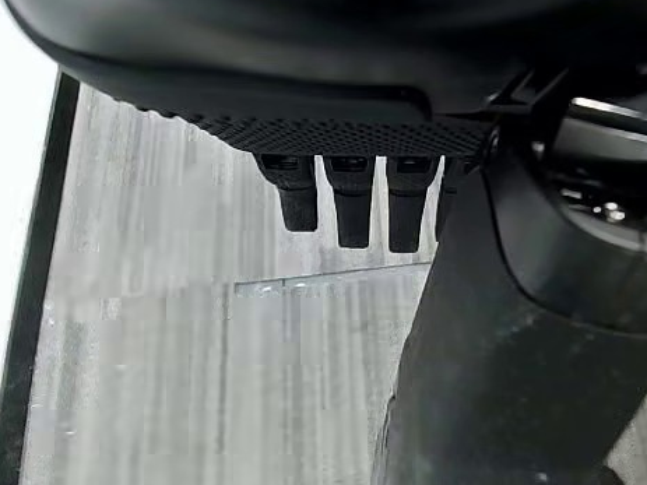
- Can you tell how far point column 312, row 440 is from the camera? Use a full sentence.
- The depth of point column 312, row 440 is 58.7 cm.
